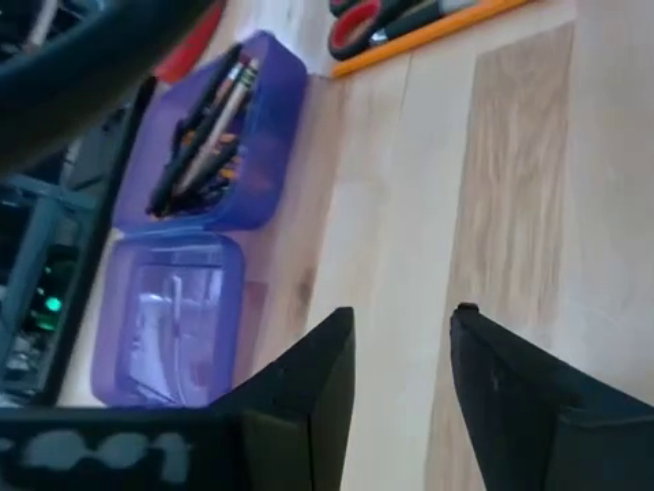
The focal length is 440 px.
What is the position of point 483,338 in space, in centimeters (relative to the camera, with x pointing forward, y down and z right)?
(8.2, 1.8, 3.0)

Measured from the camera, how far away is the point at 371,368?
0.669 ft

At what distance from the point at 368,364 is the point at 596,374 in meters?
0.099

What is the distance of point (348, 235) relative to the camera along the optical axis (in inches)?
9.56

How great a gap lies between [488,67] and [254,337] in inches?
7.94

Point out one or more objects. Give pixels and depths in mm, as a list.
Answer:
- box (199, 137): 350 mm

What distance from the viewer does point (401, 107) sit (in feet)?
0.794

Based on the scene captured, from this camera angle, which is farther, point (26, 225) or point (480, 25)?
point (26, 225)

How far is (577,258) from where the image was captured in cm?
15.0

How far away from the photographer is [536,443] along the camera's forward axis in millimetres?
62

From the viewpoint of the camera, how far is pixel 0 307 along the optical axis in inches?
104.24

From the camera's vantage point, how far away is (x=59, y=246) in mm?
2715

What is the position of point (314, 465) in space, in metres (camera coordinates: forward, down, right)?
(0.057, 0.029, -0.002)

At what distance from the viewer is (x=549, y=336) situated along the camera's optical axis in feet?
0.489

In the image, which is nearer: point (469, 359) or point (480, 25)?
point (469, 359)

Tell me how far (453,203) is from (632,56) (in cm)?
8.8

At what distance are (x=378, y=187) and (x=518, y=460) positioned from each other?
0.593 ft

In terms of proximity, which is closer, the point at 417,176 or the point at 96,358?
the point at 417,176
